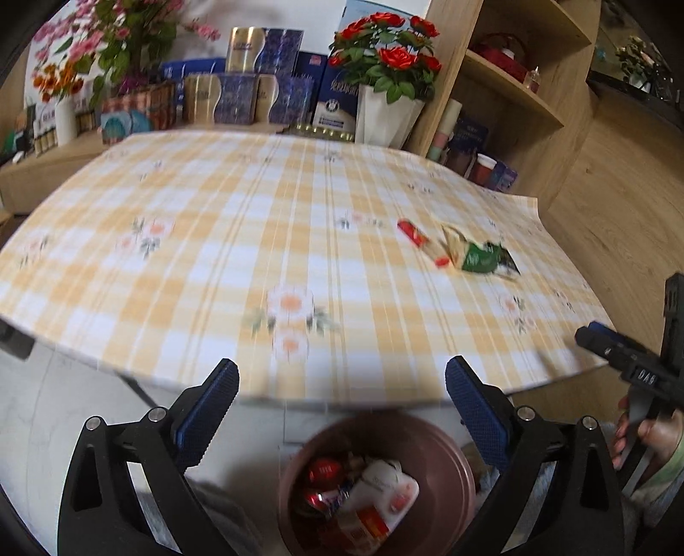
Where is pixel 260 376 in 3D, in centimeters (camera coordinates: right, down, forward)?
(-5.3, 6.1, 16.1)

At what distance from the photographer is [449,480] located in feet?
0.931

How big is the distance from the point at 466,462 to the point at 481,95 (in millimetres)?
1125

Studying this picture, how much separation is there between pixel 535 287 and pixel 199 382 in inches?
18.06

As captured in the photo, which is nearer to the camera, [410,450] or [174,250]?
[174,250]

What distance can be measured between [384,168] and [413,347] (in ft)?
1.373

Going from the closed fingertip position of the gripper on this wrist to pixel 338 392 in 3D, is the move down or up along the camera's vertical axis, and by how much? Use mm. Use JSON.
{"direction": "down", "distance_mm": 38}

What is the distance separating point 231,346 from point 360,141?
641 millimetres

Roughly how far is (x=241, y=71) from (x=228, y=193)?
23.22 inches

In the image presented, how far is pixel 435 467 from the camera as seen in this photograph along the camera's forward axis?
1.031 feet

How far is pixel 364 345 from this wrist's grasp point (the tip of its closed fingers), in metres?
0.073

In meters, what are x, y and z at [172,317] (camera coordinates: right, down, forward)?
(-0.128, 0.025, 0.171)

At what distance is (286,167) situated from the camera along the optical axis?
1.297 ft

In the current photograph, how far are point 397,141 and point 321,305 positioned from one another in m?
0.578

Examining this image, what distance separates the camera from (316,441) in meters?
0.271

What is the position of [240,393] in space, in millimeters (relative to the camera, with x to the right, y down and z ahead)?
(-64, 70, 150)

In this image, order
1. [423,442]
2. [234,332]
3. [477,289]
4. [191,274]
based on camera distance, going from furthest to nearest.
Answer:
[423,442]
[477,289]
[191,274]
[234,332]

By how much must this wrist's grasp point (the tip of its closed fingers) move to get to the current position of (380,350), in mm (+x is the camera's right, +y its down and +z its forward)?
(31, 16, 69)

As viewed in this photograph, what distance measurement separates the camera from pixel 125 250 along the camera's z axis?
19.8 centimetres

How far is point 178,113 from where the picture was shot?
607mm

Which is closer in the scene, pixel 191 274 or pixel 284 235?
pixel 191 274

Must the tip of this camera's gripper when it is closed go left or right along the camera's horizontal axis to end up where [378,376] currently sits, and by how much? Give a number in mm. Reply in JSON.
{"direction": "right", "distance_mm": 28}

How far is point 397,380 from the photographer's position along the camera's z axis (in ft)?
0.606

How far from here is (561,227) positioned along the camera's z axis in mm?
635

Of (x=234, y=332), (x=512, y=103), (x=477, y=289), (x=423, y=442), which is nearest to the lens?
(x=234, y=332)

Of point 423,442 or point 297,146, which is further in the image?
point 297,146

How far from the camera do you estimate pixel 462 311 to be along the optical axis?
0.839ft
